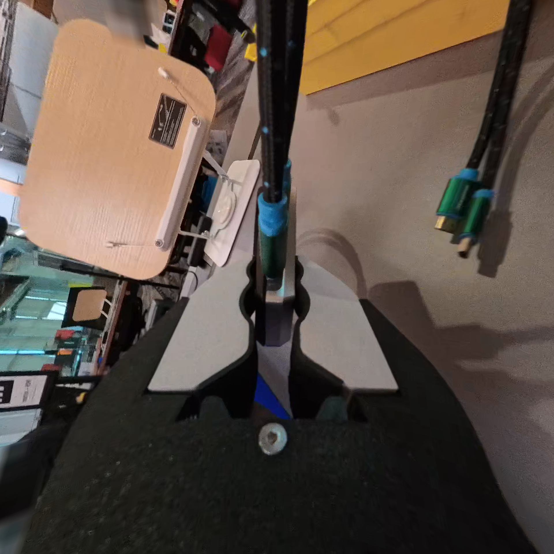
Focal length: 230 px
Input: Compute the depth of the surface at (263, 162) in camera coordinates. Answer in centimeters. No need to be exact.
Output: 7 cm
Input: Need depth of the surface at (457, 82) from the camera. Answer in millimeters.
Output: 192 mm
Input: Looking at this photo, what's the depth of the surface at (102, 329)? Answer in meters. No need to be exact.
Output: 2.56 m
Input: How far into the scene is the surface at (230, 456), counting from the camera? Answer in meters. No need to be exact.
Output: 0.05 m
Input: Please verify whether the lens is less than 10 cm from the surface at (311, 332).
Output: yep
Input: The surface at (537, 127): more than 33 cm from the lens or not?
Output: nope
